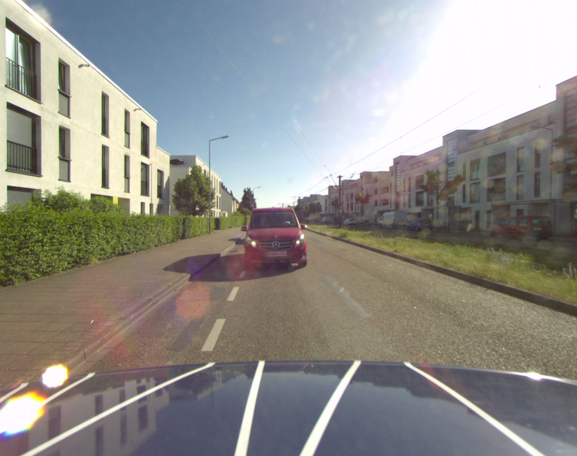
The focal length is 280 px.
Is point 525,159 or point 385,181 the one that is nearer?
point 525,159

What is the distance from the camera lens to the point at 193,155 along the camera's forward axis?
33.7 metres

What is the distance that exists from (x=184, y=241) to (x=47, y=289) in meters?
11.3

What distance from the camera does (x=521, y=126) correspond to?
109 ft

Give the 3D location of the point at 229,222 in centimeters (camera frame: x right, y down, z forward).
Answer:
(-782, -76, 3580)

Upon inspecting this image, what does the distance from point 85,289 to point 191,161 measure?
3061cm

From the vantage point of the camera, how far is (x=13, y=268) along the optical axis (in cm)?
536

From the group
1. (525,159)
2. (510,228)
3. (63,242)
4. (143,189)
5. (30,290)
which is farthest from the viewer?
(525,159)

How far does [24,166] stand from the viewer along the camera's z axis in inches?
375

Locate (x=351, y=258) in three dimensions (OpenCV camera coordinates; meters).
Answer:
(2.22, 1.09, 10.64)

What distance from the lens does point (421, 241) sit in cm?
1809

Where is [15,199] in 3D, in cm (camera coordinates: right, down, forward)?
(-978, -99, 917)

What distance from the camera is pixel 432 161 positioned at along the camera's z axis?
149 feet

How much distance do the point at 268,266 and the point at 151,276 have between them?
3551 mm

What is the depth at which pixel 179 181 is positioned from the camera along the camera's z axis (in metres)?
25.4

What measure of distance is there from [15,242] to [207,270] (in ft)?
16.1

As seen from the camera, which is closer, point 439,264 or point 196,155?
point 439,264

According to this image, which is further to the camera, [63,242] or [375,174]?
[375,174]

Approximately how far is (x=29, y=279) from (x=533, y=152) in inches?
1506

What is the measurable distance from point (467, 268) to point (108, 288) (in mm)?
8531

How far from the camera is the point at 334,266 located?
9079mm

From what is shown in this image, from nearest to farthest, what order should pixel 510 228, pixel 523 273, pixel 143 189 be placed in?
1. pixel 523 273
2. pixel 143 189
3. pixel 510 228

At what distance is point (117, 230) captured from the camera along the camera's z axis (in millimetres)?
9241
